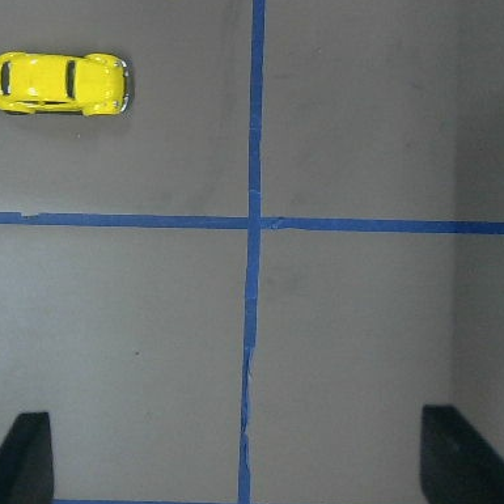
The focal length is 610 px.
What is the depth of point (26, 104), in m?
0.474
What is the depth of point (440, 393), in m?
0.501
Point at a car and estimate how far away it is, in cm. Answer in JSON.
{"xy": [25, 81], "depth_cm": 46.6}
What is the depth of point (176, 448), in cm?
50.3
